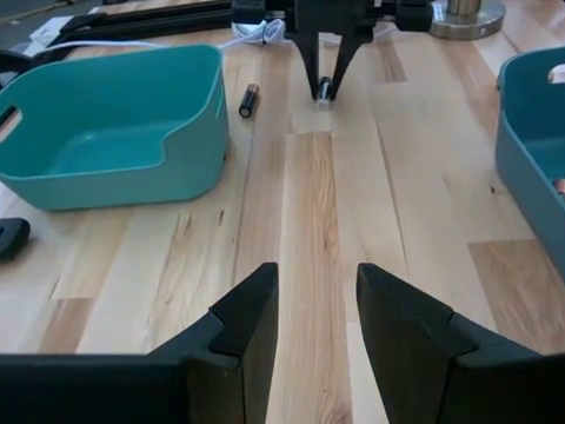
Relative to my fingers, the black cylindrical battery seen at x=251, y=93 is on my left.
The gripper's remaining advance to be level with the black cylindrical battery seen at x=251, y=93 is 33.9 centimeters.
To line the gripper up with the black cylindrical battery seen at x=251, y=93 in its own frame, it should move 4.8 centimeters left and 3.9 centimeters up.
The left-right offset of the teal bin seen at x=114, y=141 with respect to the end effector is 19.1 centimeters left.
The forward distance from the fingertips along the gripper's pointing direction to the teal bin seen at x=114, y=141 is 30.8 centimeters.
